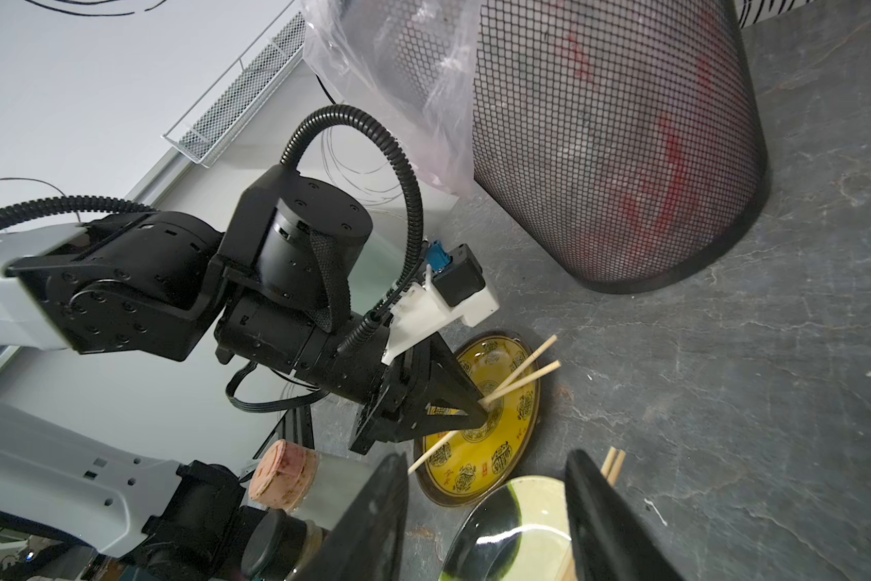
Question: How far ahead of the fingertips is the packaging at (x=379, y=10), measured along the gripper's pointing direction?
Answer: Roughly 4.9 inches

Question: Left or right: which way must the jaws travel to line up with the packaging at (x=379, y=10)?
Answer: Left

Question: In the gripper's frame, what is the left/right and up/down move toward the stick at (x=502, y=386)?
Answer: 0.5 inches right; 5.0 inches down

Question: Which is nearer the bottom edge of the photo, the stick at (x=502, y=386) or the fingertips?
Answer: The fingertips

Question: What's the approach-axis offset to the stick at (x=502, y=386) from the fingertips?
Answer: Roughly 6.3 inches

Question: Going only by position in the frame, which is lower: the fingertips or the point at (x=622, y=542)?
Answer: The point at (x=622, y=542)

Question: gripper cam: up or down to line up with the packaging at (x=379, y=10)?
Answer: Up

